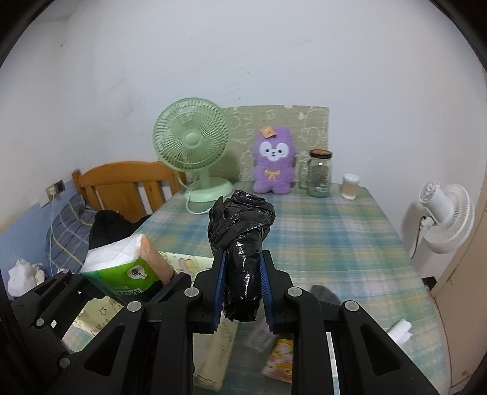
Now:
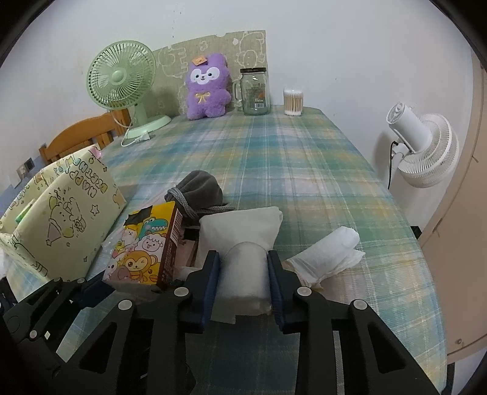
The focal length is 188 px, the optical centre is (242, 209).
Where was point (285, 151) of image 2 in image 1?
[357, 251]
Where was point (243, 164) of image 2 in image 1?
[332, 266]
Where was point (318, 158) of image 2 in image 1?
[380, 258]
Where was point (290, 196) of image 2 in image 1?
[369, 297]
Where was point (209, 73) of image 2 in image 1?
[279, 150]
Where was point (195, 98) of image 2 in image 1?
[265, 174]
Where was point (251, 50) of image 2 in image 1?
[315, 128]
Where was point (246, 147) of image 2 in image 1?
[328, 245]
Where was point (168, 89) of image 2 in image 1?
[231, 153]
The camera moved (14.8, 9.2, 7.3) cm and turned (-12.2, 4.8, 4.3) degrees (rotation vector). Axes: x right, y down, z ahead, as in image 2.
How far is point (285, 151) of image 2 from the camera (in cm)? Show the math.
In image 1: (357, 251)
Lens distortion: too large to triangulate
Estimated depth ≈ 29.5 cm
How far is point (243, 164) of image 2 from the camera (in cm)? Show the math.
In image 1: (332, 266)
Lens distortion: too large to triangulate
Estimated depth ≈ 27.1 cm
